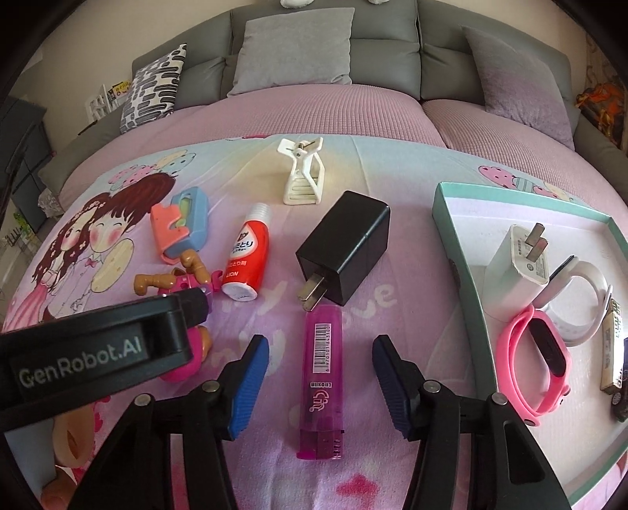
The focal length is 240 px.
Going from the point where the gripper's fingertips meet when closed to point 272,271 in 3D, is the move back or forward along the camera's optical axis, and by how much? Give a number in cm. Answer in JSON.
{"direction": "forward", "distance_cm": 2.5}

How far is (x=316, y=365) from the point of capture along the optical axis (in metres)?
0.11

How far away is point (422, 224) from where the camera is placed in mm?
168

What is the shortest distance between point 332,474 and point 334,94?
0.64m

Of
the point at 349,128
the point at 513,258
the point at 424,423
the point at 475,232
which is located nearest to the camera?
the point at 424,423

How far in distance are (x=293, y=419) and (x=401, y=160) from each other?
253 mm

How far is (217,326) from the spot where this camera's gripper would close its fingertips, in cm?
6.2

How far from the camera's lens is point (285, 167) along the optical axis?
0.23 m

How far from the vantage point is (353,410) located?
102 millimetres

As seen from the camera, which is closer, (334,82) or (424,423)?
(424,423)

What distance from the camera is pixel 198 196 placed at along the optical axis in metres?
0.19

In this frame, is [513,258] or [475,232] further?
[475,232]

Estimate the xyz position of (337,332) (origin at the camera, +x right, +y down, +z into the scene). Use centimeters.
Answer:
(1.0, 2.8, 11.9)

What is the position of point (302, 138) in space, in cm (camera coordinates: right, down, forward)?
(-2.1, -18.3, 28.0)

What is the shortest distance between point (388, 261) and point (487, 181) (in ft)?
0.57

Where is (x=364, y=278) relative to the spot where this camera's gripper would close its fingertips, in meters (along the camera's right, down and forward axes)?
(0.027, -0.036, 0.015)

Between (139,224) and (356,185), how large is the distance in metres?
0.23

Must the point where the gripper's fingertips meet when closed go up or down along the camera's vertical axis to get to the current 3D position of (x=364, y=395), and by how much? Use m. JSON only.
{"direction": "down", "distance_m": 0.020}

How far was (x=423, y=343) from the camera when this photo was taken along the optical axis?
4.60 inches

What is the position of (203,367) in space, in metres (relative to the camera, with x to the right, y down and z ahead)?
(-0.065, 0.052, 0.120)

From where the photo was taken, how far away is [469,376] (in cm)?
10.2

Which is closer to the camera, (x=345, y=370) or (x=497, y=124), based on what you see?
(x=345, y=370)

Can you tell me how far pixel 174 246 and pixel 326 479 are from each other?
0.585ft

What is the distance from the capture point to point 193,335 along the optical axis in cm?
11.0

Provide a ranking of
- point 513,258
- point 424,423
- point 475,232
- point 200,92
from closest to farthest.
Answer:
point 424,423 < point 513,258 < point 475,232 < point 200,92

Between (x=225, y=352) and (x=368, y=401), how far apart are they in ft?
0.27

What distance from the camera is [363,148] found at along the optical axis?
247 millimetres
